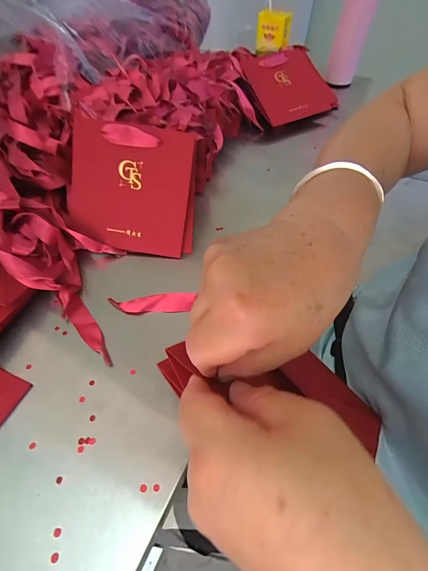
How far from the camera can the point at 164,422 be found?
0.774 ft

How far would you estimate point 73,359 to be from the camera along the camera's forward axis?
26.8 cm

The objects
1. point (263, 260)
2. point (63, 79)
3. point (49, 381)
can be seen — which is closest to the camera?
point (263, 260)

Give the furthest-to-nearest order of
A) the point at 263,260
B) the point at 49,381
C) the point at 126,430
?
1. the point at 49,381
2. the point at 126,430
3. the point at 263,260

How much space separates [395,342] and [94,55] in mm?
582

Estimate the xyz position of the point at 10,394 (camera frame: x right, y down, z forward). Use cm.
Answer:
(-18.3, 9.8, 24.6)

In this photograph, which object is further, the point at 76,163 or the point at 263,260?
the point at 76,163

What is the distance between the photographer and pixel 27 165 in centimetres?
34.9

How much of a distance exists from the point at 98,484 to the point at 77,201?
0.943 feet

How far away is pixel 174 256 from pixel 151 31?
20.12 inches

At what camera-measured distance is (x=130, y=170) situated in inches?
12.54

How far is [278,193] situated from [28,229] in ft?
1.16

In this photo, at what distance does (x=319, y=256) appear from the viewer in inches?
5.41

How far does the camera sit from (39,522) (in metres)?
0.20

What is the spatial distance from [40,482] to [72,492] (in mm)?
28

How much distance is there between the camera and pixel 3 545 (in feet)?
0.63

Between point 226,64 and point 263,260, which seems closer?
point 263,260

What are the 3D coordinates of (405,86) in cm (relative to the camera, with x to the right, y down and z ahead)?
(15.9, -16.5, 22.7)

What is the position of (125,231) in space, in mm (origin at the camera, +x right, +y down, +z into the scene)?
(-107, -66, 333)

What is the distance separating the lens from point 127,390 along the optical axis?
0.25 meters

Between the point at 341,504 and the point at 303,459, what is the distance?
16 mm

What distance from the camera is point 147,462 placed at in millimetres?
221

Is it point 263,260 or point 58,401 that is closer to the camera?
point 263,260
